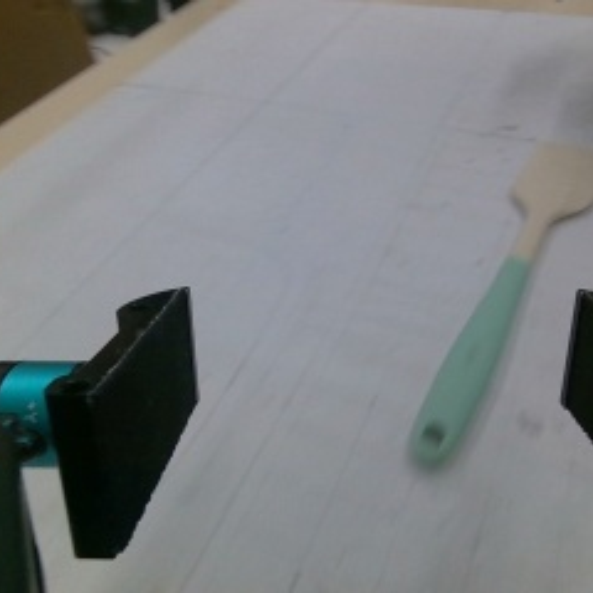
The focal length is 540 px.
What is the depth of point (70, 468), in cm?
7.1
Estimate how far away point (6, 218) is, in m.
0.306
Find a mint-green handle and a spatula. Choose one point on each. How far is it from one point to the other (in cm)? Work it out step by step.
Mint-green handle: pixel (465, 374), depth ≈ 20.6 cm
Spatula: pixel (559, 184), depth ≈ 29.3 cm
Offset across the image ≈ 11.8 cm
Depth offset = 29.3 - 20.6 = 8.7 cm
Total distance = sqrt(offset across the image^2 + depth offset^2) = sqrt(11.8^2 + 8.7^2) = 14.7 cm
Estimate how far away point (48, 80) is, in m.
1.517
